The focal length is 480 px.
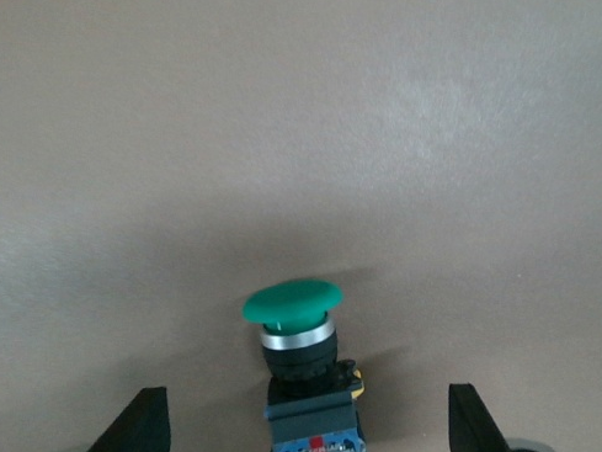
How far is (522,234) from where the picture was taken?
196 millimetres

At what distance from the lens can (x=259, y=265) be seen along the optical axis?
0.20 metres

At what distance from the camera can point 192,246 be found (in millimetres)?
205

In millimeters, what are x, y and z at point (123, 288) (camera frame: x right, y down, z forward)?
(-75, 27, 208)

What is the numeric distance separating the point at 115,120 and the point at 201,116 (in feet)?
0.12

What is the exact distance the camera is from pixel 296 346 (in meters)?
0.18

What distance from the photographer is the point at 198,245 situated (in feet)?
0.67

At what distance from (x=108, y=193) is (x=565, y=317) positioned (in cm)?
20.2

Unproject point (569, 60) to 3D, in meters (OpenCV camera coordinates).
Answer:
(0.112, -0.069, 0.189)

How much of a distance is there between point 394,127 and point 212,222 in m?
0.09

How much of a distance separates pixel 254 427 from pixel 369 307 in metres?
0.07

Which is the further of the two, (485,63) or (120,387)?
(120,387)

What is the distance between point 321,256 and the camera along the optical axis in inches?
7.97

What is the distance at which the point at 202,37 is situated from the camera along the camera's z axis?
19.8 cm

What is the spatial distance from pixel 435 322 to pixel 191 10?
0.542 ft

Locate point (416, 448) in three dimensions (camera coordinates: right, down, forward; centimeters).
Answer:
(5.1, 9.9, 20.7)

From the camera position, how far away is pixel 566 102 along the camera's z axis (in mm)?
191

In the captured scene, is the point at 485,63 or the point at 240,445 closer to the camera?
the point at 485,63

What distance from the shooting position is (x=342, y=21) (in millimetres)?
194

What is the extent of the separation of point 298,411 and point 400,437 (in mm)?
54
